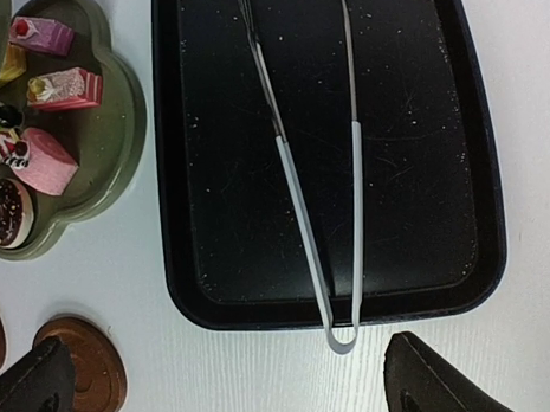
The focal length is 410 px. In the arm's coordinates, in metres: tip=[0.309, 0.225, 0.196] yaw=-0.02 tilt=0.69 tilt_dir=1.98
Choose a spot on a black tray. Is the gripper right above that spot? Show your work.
Black tray: pixel (433, 214)
Where the gripper would land: (315, 273)
Offset right in the picture ≈ 0.082 m
Offset up in the picture ≈ 0.035 m
Picture right, in the arm's axes = (cos(yaw), sin(yaw)) = (cos(-0.02), sin(-0.02)) = (1.000, -0.020)
Picture up, in the arm's axes = (-sin(yaw), cos(yaw)) = (0.020, 1.000)
Move = offset right * picture right + offset up * picture up = 0.082 * (1.000, -0.020) + 0.035 * (0.020, 1.000) = (0.083, 0.033) m
Target = tip + move = (0.309, 0.225) + (0.083, 0.033) = (0.392, 0.258) m
Distance to move = sqrt(0.083^2 + 0.033^2) = 0.089 m
Lined up (within 0.02 m)? 0.089 >= 0.02, so no
